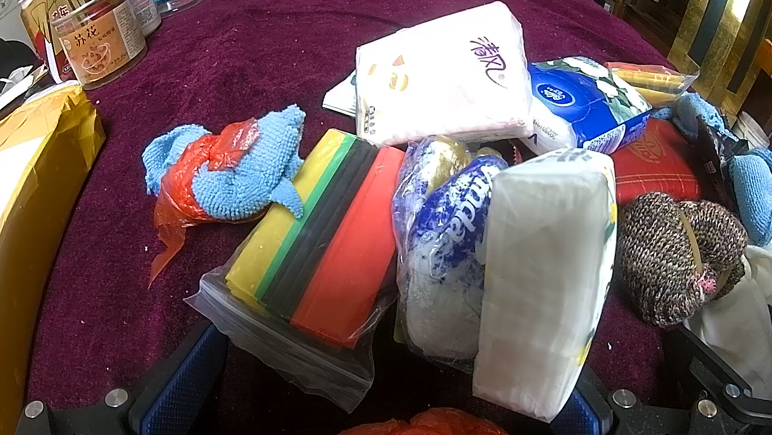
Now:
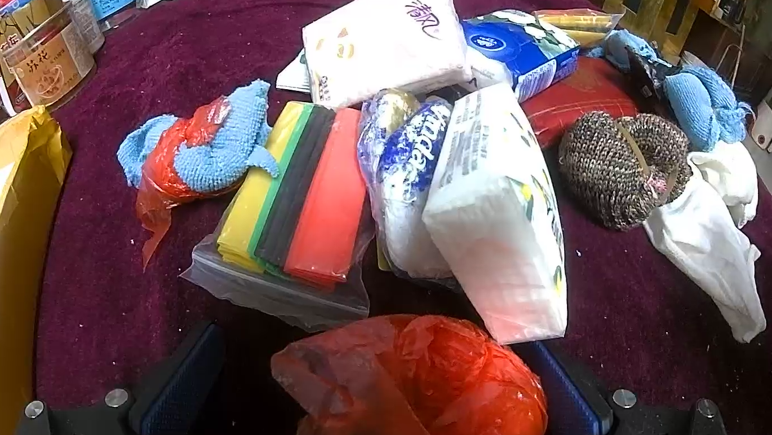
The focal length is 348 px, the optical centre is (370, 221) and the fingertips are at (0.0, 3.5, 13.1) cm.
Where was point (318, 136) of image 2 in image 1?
[354, 174]
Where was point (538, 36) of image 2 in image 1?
[610, 94]
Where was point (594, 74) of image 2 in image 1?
[659, 140]
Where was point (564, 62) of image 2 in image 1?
[633, 127]
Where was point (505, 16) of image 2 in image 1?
[576, 65]
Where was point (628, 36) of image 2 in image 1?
[699, 101]
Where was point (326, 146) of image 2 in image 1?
[362, 187]
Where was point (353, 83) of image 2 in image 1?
[401, 120]
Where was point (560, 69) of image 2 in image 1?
[628, 134]
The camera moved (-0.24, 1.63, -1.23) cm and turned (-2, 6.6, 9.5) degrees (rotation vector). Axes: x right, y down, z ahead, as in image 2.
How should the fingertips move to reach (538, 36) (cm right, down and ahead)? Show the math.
Match in image 1: (610, 94)
Lens distortion: too large to triangulate
Depth ≈ 14.3 cm
Right of the camera ≈ 8.6 cm
Down from the camera ≈ -9.4 cm
Offset = (right, down, depth) − fingertips = (8.6, -9.4, 14.3) − (0.0, 3.5, 13.1) = (8.6, -12.9, 1.2) cm
Between the fingers? no
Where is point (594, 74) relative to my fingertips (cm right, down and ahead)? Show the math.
Match in image 1: (659, 140)
Lens distortion: too large to triangulate
Depth ≈ 17.1 cm
Right of the camera ≈ 14.1 cm
Down from the camera ≈ -9.3 cm
Offset = (right, down, depth) − fingertips = (14.1, -9.3, 17.1) − (0.0, 3.5, 13.1) = (14.1, -12.8, 4.0) cm
Between the fingers? no
